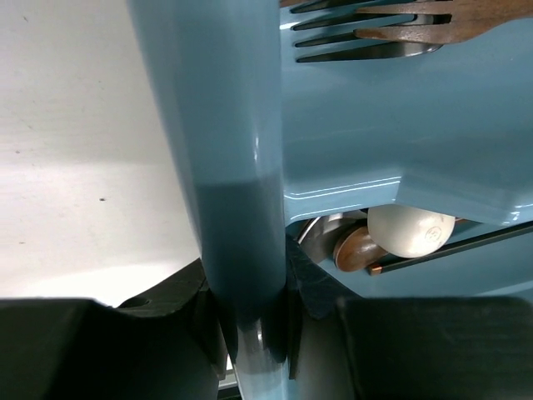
left or right: which way should the copper spoon at x=354, y=251 move to be centred horizontally in the shot?
Left.
Can you confirm whether the copper spoon at x=354, y=251 is narrower than 40 millimetres? Answer yes or no.
Yes.
which direction does the white-bowled spoon at x=410, y=229 have to move sideways to be centered in the pic?
Left.
